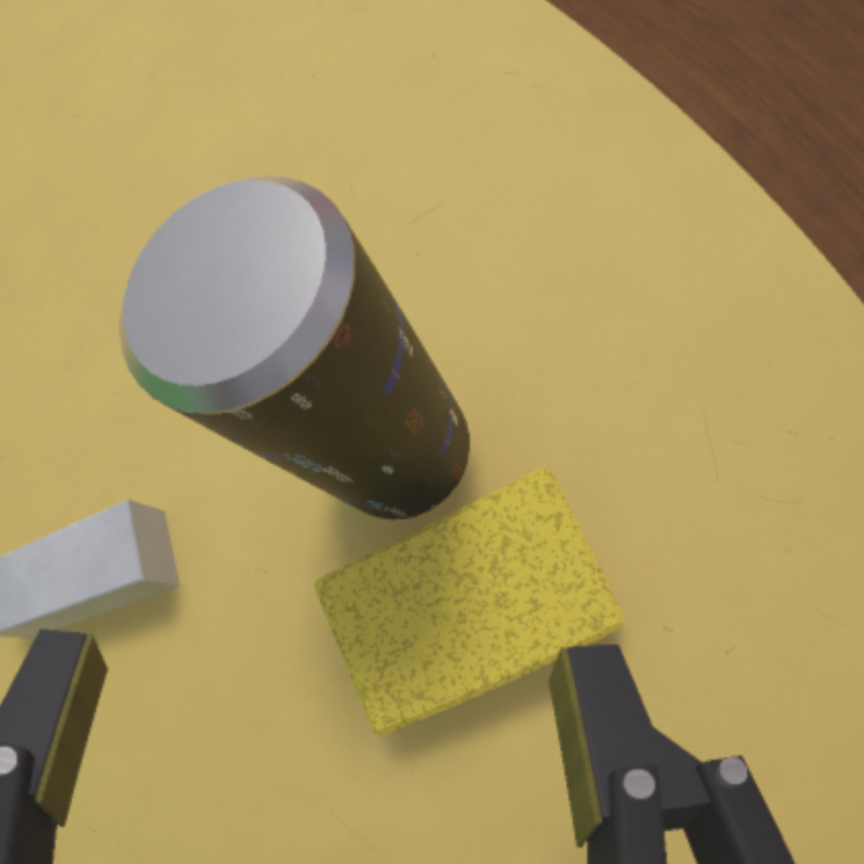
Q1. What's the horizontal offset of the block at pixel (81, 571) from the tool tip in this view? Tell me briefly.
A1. 107 millimetres left, approximately.

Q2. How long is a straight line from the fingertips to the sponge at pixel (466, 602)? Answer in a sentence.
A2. I'd put it at 105 millimetres.

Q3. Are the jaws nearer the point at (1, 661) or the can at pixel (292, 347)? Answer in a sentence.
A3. The can at pixel (292, 347) is nearer.

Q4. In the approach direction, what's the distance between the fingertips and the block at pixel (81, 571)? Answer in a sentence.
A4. It's 105 millimetres.

